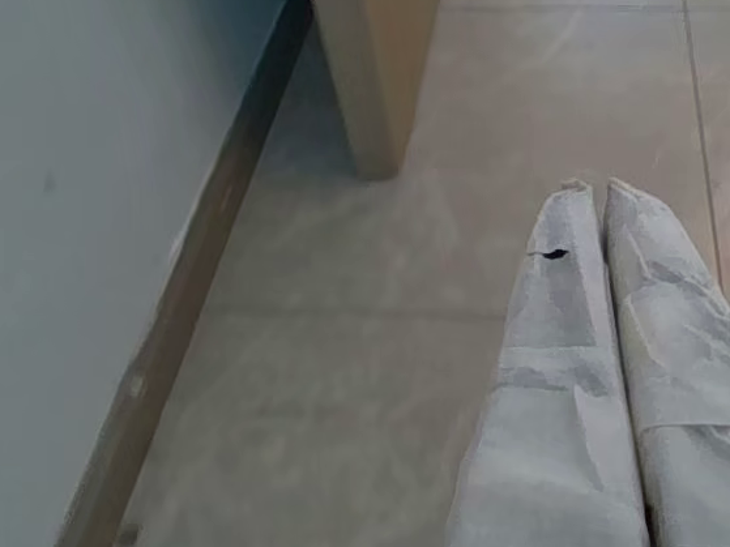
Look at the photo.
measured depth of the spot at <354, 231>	106.9 cm
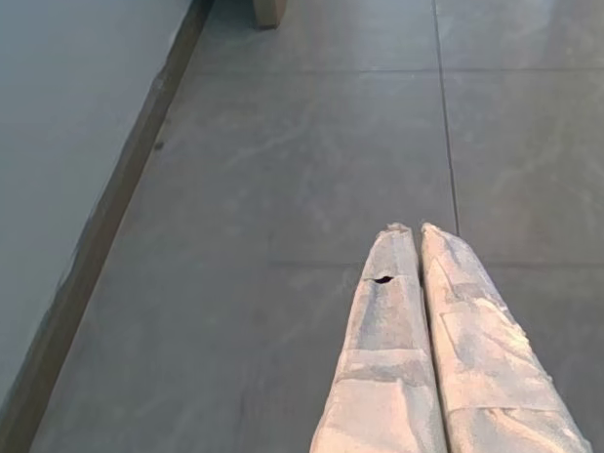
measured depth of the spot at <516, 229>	106.6 cm
